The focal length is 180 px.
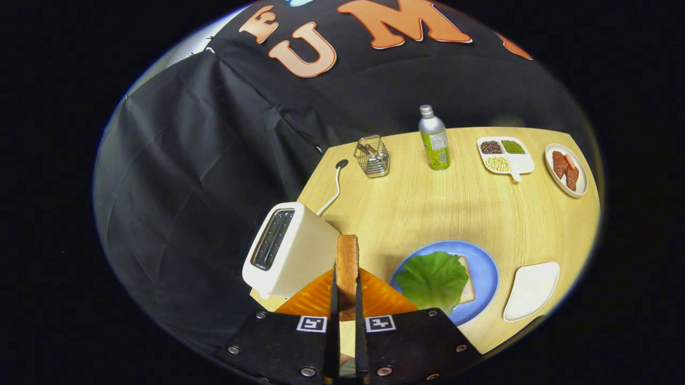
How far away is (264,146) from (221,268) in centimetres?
77.0

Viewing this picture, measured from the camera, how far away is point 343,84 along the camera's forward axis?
0.576m

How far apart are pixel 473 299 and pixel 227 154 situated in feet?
3.449

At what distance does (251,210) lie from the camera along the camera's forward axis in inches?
31.83

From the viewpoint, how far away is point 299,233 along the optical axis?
30.0 cm

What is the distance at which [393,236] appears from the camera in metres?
0.374

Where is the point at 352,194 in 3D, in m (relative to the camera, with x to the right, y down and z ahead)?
(0.014, -0.017, 0.524)

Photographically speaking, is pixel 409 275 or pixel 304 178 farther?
pixel 304 178

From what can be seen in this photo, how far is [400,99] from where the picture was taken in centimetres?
55.1

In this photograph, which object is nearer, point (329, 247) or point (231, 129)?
point (329, 247)

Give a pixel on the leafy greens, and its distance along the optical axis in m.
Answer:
(432,279), 0.243 m

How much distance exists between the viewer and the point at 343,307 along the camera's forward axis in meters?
0.103

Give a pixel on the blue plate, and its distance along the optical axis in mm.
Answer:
[484, 272], 204 mm

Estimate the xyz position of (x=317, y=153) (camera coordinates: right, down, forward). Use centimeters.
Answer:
(-19.4, -33.1, 105.1)

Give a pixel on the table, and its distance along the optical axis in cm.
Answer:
(428,208), 37.1 cm

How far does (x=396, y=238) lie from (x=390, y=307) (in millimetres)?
298

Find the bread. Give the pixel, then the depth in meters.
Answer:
(465, 284), 0.206 meters

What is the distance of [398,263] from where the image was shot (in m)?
0.324

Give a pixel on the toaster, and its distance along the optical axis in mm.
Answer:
(289, 251), 274 mm

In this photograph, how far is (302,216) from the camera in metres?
0.313

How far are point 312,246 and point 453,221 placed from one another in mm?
294

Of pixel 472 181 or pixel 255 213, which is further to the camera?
pixel 255 213
